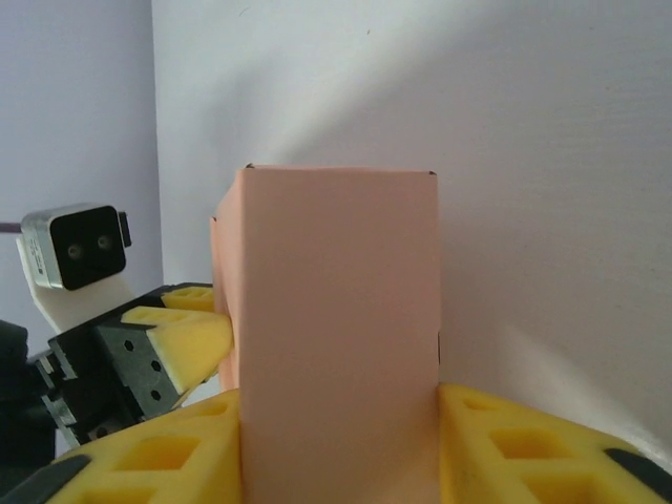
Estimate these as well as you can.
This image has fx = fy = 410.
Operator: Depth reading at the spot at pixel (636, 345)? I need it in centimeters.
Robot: 8.3
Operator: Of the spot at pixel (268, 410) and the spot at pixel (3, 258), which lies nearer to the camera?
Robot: spot at pixel (268, 410)
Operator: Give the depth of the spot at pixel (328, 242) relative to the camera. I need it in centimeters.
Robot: 7.8
